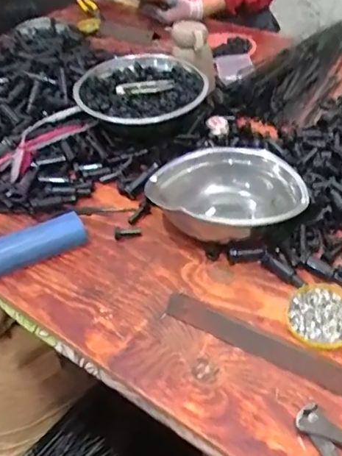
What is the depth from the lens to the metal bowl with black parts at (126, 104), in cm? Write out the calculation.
Edge pixels: (72, 91), (209, 91)
Physical span across the line of sight ≈ 24.5 cm
Span in the image = 209 − 72 = 137 px
Focal length ≈ 480 px
Depth = focal length × physical span ÷ span in the image = 480 × 24.5 ÷ 137 = 85.8 cm
